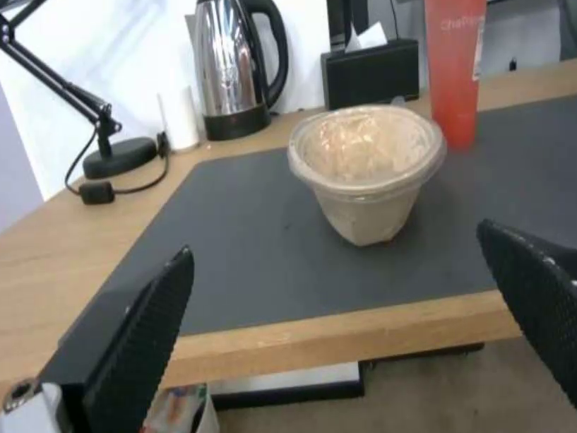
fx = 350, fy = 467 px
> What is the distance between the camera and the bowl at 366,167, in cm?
40 centimetres from the camera.
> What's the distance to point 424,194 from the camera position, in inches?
About 15 inches from the camera.
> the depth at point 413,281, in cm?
27 centimetres or so.
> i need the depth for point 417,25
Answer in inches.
Depth: 102 inches.
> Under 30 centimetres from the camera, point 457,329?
yes
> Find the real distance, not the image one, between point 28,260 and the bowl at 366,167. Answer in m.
I'd say 0.42 metres.
